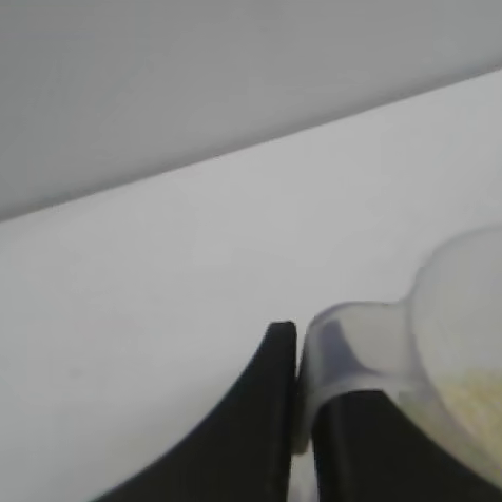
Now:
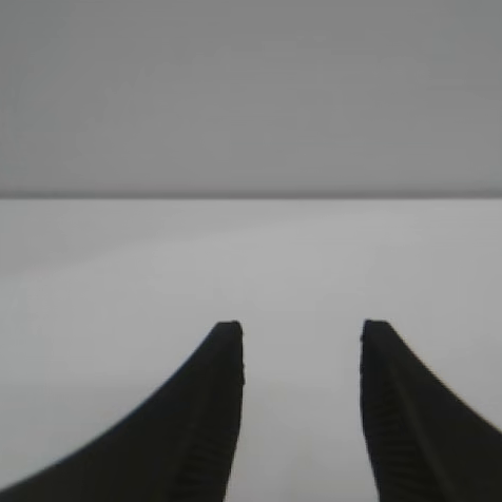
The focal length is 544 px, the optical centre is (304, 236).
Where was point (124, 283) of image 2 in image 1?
out of view
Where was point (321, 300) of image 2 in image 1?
[53, 337]
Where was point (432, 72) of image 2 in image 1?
[120, 24]
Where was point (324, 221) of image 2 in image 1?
[61, 236]
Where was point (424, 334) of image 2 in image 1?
[179, 338]
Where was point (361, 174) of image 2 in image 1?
[95, 167]
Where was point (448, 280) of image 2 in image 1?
[207, 261]
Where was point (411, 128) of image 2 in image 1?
[129, 97]
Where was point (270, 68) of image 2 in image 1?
out of view
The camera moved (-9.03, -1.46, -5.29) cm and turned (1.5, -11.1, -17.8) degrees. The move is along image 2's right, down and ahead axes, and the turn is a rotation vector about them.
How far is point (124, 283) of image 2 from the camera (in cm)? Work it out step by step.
Same point in image 1: out of view, so can't triangulate
Estimated depth ≈ 36.0 cm
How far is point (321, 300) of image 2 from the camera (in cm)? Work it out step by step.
Same point in image 1: (53, 337)
Lens distortion: small
With the camera's turn undone = (53, 337) rotated by (-1.5, 11.1, 17.8) degrees = (150, 283)
Parallax in x = 150 − 321 = -171 px
Pixels from centre = 150 − 304 = -154 px
Depth = (focal length × move right − pixels from centre × move ahead) ÷ parallax = (544 × (-9.03) − (-154) × (-5.29)) ÷ (-171) = (-4912.32 − 814.66) ÷ (-171) = -5726.98 ÷ (-171) = 33.5 cm
